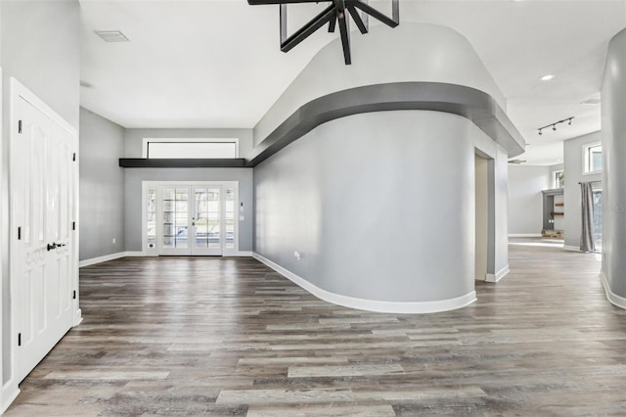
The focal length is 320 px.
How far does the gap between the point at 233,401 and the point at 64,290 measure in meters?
2.22

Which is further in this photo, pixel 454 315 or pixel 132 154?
pixel 132 154

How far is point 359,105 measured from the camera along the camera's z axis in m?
3.77

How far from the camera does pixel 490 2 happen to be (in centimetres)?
341

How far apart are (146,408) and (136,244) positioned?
7770 millimetres

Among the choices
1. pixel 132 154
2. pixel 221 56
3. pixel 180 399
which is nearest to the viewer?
pixel 180 399

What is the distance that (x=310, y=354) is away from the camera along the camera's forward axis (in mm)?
2730

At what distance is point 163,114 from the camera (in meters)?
7.42

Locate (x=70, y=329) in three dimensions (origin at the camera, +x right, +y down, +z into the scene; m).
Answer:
(-2.47, 1.23, 3.29)

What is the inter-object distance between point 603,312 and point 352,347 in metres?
3.31

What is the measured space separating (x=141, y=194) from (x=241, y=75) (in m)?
5.27

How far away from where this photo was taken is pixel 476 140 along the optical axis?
4.62 m

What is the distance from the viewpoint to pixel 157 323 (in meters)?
3.51

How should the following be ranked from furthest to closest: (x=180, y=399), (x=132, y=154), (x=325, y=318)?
(x=132, y=154) → (x=325, y=318) → (x=180, y=399)

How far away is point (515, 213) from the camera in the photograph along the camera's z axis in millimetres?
15078

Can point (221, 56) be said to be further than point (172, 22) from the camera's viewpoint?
Yes

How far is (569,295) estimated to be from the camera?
4.69 meters

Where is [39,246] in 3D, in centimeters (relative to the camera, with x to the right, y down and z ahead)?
(-219, 30, 258)

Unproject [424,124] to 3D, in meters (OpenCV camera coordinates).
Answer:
(1.33, -1.00, 3.85)

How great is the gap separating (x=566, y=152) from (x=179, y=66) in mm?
11429

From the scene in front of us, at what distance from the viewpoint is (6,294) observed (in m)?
2.09

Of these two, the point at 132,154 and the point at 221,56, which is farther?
the point at 132,154

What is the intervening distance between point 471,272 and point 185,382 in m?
3.64
